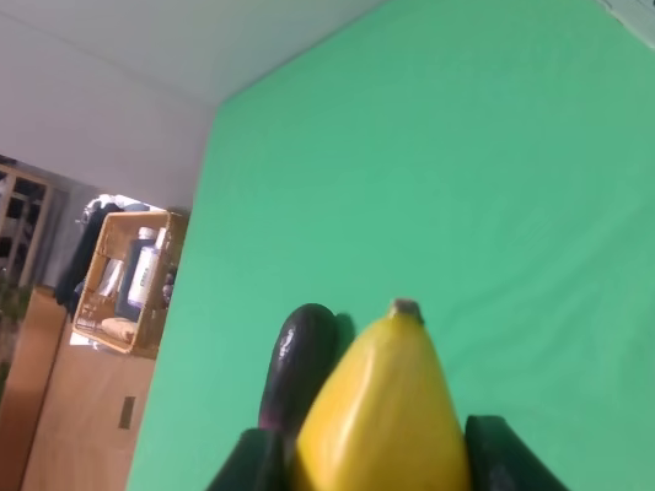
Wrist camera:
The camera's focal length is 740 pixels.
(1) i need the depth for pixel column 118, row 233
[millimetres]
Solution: about 1335mm
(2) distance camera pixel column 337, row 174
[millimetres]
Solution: about 651mm
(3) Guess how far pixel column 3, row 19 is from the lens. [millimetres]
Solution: about 772mm
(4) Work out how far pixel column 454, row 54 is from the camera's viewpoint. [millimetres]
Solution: about 570mm
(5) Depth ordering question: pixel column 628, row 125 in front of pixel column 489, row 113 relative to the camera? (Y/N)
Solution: Y
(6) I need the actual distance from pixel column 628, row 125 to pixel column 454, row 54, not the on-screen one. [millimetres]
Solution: about 188mm
